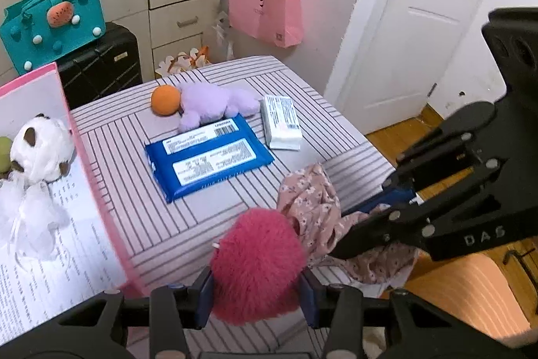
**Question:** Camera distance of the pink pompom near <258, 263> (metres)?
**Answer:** 0.144m.

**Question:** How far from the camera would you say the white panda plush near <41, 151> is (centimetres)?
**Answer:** 24.5cm.

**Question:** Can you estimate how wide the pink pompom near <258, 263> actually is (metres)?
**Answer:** 0.050m.

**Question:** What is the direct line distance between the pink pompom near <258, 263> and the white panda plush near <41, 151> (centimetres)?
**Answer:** 26.3cm.

